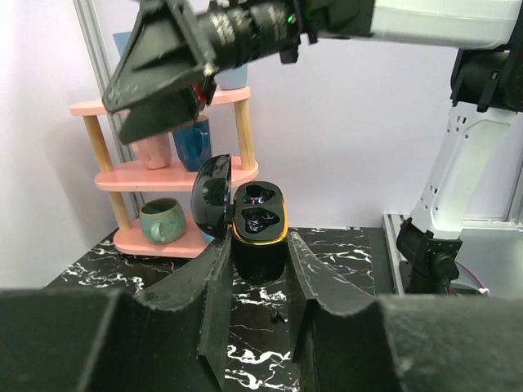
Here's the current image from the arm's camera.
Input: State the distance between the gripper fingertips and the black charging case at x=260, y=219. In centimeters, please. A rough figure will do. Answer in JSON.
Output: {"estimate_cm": 2}
